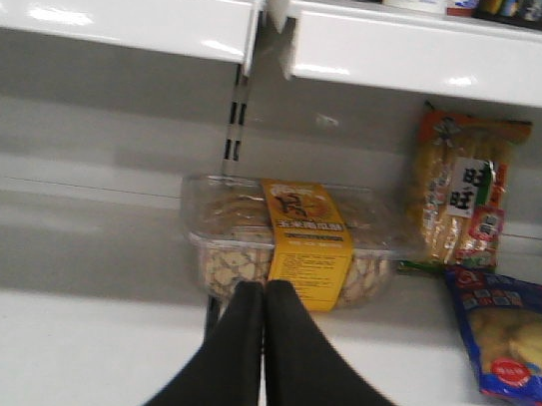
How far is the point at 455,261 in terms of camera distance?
0.592m

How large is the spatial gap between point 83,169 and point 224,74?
0.221 m

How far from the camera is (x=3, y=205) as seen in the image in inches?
23.83

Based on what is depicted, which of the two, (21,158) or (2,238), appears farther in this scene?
(21,158)

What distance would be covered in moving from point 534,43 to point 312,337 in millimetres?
197

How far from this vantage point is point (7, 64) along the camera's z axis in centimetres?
57.3

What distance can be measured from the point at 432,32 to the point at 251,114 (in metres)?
0.403

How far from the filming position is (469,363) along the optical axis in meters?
0.469

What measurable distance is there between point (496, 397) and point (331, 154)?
325 mm

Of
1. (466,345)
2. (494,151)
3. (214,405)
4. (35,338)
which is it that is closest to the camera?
(214,405)

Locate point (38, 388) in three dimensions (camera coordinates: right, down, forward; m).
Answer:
(-0.174, 0.139, 0.371)

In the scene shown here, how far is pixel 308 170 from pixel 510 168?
0.783 feet

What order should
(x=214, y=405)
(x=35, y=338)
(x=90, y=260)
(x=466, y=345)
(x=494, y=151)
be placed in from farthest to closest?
(x=494, y=151), (x=90, y=260), (x=466, y=345), (x=35, y=338), (x=214, y=405)

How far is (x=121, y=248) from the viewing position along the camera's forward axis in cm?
56.1

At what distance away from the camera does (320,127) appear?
0.616 meters

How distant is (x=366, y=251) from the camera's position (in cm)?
45.7

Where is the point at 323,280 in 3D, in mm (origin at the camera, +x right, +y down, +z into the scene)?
(50, 74, 467)

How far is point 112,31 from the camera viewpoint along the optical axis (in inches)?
8.95

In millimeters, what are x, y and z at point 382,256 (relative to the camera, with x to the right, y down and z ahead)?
(105, 51, 465)

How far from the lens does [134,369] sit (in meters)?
0.402

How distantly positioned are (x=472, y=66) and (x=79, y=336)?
37.0 centimetres

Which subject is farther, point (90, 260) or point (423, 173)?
point (423, 173)
